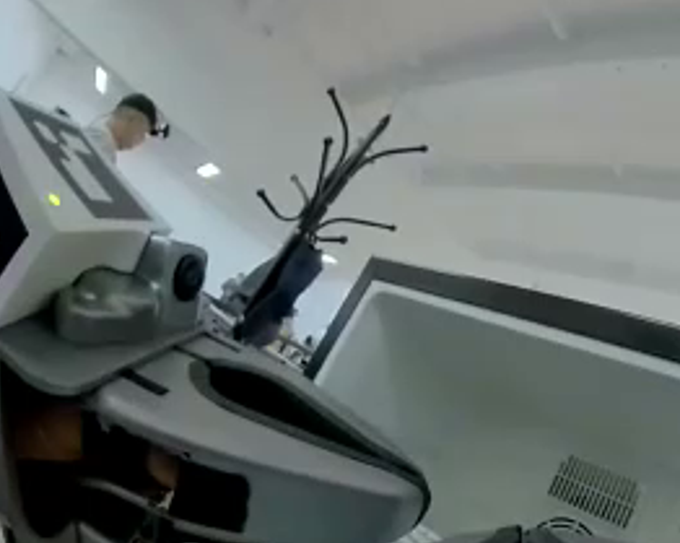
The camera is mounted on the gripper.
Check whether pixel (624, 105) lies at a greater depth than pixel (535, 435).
yes
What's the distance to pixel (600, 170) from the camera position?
roughly 3.29m
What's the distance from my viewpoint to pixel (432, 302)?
roughly 0.31m
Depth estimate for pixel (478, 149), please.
roughly 4.27m
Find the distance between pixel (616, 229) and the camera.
roughly 3.66m
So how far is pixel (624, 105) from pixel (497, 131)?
roughly 1.42m
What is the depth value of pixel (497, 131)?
roughly 3.88m
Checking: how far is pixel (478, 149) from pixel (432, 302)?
roughly 4.45m
